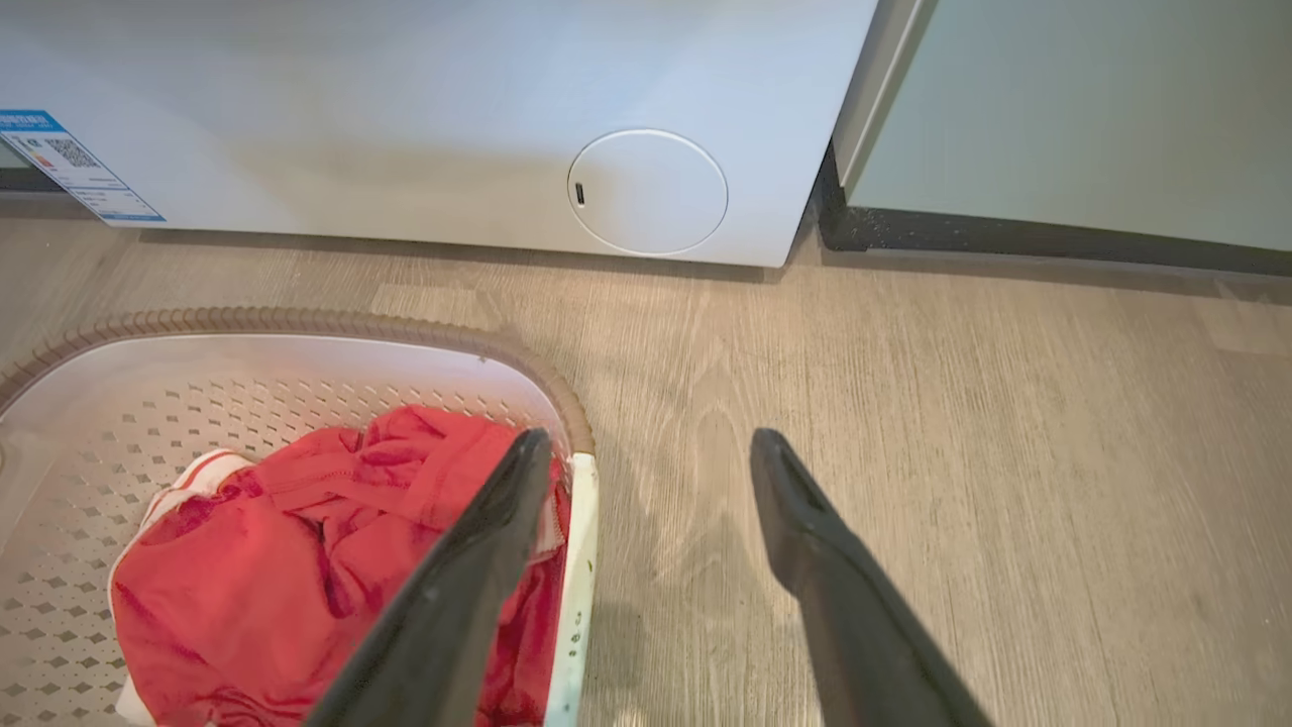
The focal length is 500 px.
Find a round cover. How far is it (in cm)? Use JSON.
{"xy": [648, 191], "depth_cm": 33.9}
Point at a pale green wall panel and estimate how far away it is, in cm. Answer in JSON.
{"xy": [1089, 111], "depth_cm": 27.3}
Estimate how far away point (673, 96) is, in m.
0.275
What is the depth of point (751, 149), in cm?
30.4
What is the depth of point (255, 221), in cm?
41.2
